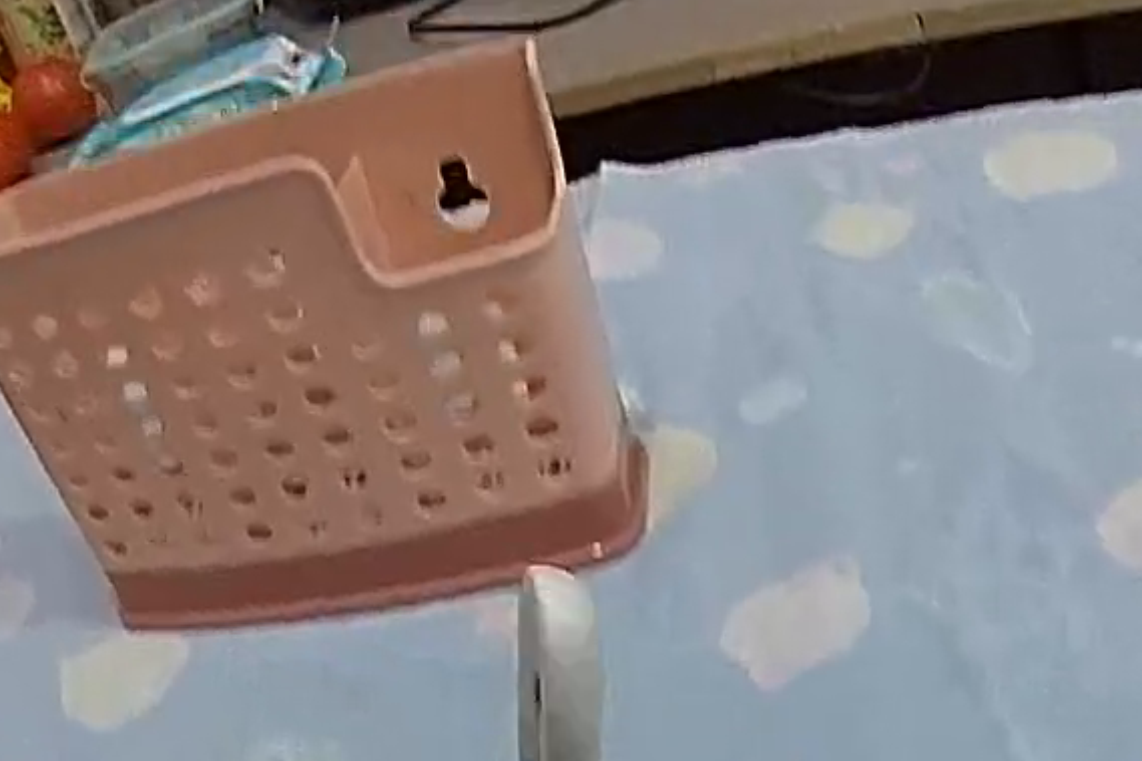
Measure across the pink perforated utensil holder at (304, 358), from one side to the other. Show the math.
Real size ≈ 15.8 cm
Edge pixels: (223, 125), (354, 609)
Apparent size = √((354 − 223)² + (609 − 125)²) = 501 px
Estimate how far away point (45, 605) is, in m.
0.437
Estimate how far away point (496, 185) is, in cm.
36.2
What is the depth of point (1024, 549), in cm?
32.7
